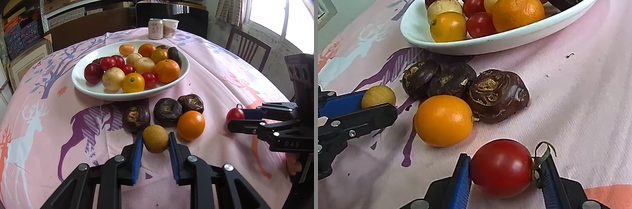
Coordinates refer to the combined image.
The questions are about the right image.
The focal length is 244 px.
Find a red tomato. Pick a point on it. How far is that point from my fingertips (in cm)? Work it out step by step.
Where the fingertips would meet: pixel (508, 166), depth ≈ 12.9 cm
Red tomato: pixel (502, 166), depth ≈ 10.6 cm
Ahead = object depth - fingertip depth = 10.6 - 12.9 = -2.3 cm
Right of the fingertips ≈ -0.3 cm
Down from the fingertips ≈ -0.7 cm
Total distance = √(ahead² + right² + down²) = √((-2.3)² + (-0.3)² + (-0.7)²) = 2.4 cm
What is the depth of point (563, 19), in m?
0.18
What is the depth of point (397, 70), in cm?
26.9
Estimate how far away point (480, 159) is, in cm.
11.1
